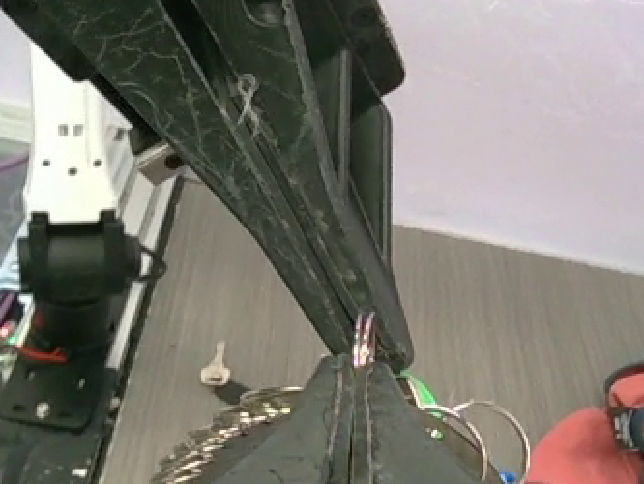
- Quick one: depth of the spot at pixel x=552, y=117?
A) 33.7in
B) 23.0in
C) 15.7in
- A
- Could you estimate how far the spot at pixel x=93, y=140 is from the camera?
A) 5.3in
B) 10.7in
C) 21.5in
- C
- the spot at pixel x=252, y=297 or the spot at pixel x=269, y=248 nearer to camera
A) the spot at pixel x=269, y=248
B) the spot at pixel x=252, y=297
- A
